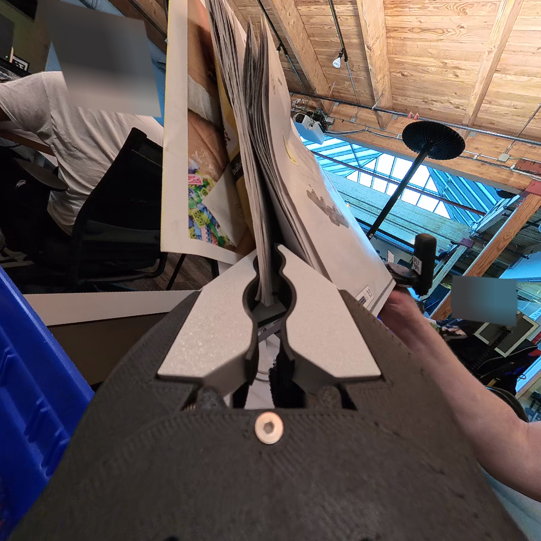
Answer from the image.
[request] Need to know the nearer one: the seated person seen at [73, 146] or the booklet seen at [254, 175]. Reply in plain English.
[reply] Of the seated person seen at [73, 146] and the booklet seen at [254, 175], the camera is closer to the booklet.
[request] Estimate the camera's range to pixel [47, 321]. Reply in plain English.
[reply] Along the camera's viewing axis, pixel [47, 321] is 265mm out.
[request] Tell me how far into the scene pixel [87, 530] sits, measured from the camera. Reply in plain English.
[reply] The distance from the camera to pixel [87, 530] is 37mm.
